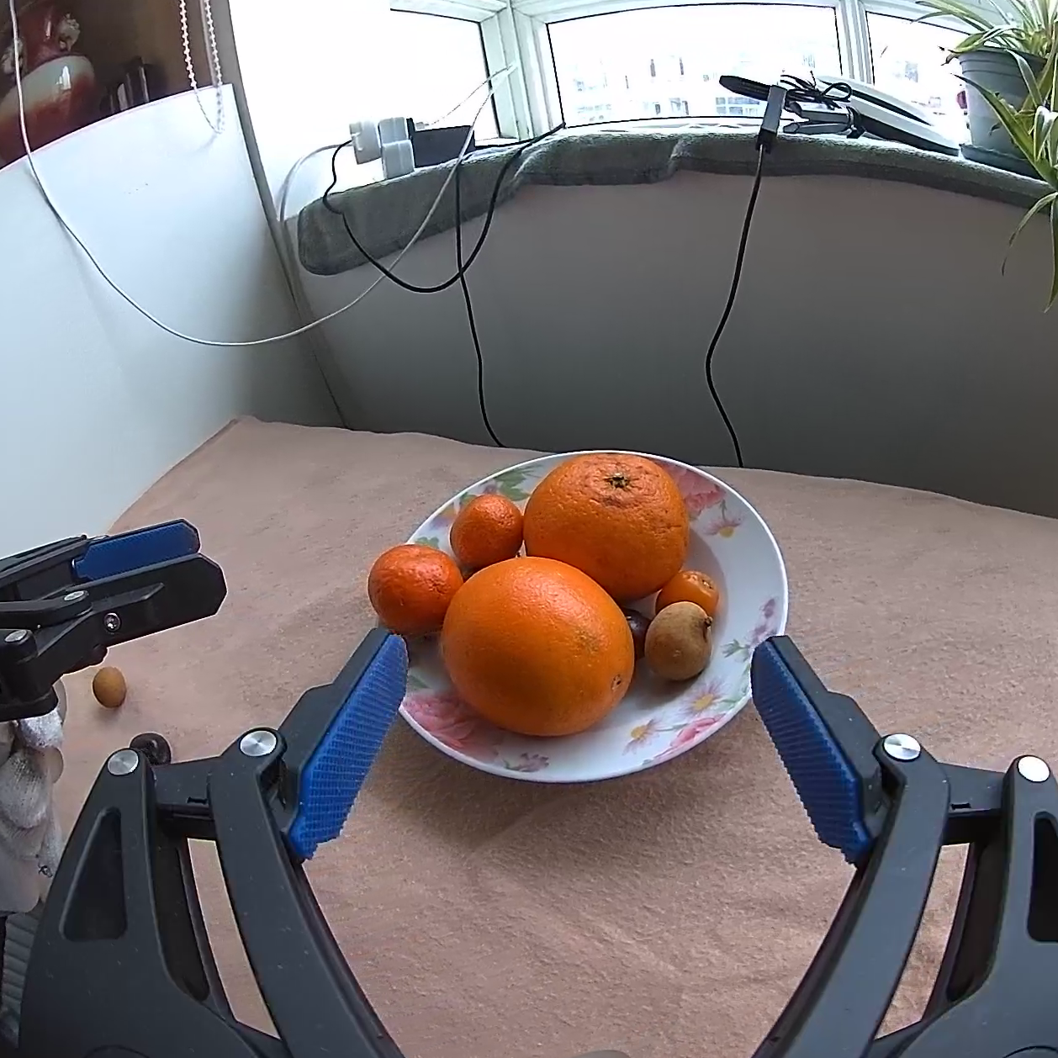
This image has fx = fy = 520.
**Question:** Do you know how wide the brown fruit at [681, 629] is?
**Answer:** 25 millimetres

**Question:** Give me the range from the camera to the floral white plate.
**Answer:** 176 millimetres

